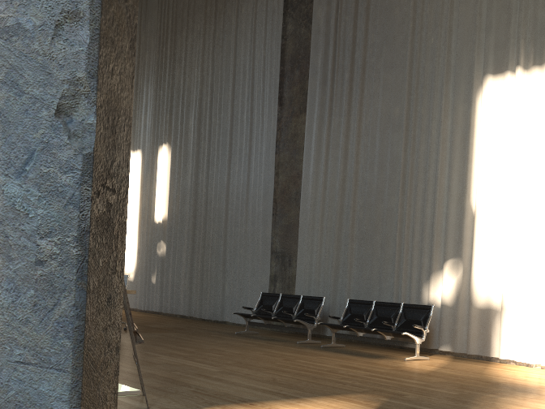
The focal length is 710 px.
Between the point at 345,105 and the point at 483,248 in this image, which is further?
the point at 345,105

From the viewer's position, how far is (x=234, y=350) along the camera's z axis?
1036 cm

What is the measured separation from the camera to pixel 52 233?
1.66 metres

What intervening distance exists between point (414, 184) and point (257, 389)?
6367mm

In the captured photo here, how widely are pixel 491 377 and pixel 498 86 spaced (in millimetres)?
4711

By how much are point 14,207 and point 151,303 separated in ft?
56.7

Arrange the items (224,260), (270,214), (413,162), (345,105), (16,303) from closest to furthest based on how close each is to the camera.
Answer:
1. (16,303)
2. (413,162)
3. (345,105)
4. (270,214)
5. (224,260)

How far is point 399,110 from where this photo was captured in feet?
41.7

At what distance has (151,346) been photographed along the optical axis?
33.8ft

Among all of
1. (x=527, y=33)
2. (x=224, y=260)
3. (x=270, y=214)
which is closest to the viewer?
(x=527, y=33)

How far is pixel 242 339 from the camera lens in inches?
487

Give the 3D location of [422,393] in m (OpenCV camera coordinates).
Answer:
(1.53, 1.93, 7.10)

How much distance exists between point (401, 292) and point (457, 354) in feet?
4.71

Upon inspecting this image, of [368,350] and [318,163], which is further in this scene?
[318,163]

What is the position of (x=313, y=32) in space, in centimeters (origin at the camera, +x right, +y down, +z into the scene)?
(82, -338, 1471)

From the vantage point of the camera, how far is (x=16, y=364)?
5.35ft

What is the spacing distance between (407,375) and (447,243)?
347 centimetres

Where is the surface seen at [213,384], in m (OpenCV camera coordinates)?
(-0.59, 1.80, 7.02)

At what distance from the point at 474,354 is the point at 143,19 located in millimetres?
13680

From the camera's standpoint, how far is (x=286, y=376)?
7842 millimetres

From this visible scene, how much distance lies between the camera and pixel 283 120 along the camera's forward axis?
1542 centimetres

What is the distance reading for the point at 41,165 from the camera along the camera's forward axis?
1675mm
